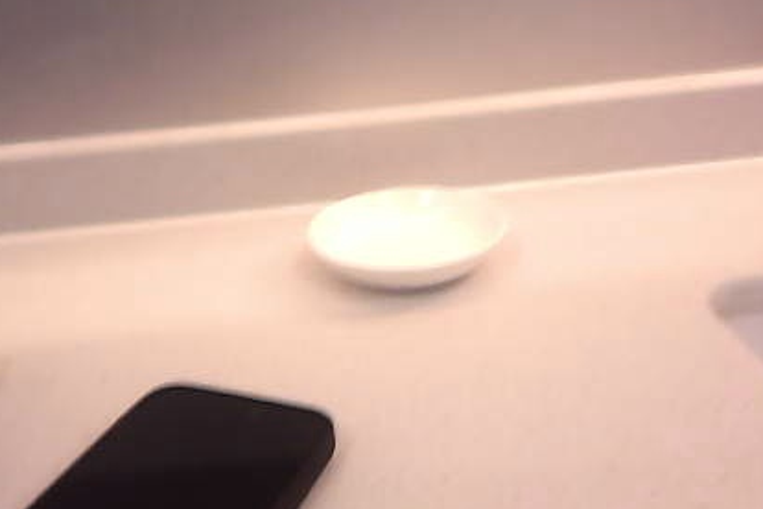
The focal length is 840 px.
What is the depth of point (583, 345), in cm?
35.4
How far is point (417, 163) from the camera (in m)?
0.514
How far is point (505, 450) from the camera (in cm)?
29.5
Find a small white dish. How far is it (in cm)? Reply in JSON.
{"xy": [395, 238], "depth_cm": 45.2}
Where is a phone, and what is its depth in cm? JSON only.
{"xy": [198, 478], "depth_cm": 27.9}
